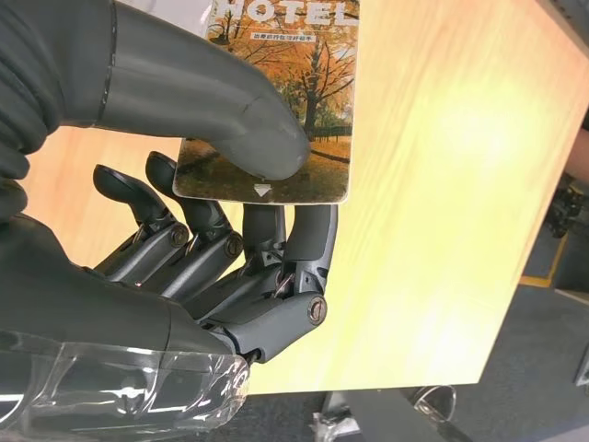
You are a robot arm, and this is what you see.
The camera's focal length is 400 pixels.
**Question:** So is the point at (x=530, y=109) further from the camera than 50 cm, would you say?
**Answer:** no

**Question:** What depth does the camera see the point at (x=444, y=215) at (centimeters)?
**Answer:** It's 35.2 cm away.

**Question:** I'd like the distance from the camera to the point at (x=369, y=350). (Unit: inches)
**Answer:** 13.5 in.

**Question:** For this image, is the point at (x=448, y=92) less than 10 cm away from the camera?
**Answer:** no

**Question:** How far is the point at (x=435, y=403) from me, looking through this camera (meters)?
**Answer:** The depth is 1.274 m.

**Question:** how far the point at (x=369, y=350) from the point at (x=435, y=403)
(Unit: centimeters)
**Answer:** About 111.9 cm apart.

